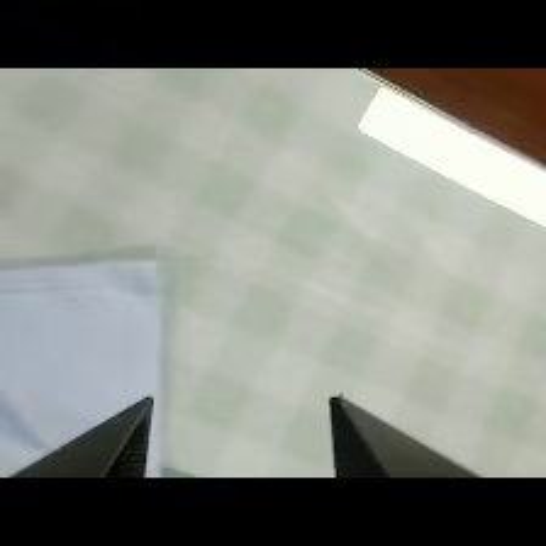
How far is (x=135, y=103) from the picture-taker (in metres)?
0.452

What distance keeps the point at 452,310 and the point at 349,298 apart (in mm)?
91

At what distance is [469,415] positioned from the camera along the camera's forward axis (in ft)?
1.532

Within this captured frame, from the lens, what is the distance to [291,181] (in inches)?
18.47

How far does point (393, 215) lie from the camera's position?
0.479m

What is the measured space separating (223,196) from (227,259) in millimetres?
53

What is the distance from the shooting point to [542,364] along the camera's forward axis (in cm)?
48.2

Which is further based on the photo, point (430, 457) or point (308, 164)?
point (308, 164)

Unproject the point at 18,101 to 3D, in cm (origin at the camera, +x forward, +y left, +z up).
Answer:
(43.4, 16.9, 15.7)

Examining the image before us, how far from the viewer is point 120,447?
15.5cm

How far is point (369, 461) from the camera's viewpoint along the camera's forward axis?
0.157 metres

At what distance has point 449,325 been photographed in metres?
0.473

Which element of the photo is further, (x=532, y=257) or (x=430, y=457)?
(x=532, y=257)

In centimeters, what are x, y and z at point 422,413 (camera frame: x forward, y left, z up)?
(46.1, -15.4, -9.0)

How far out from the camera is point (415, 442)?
0.154m

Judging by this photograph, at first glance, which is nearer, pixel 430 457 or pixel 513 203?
pixel 430 457

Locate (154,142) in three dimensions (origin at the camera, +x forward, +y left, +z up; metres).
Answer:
(0.451, 0.066, 0.131)

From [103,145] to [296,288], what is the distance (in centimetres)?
19.2

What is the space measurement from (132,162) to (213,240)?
89 mm

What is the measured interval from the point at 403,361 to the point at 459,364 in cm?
5.0

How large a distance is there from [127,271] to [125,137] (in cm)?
10.9
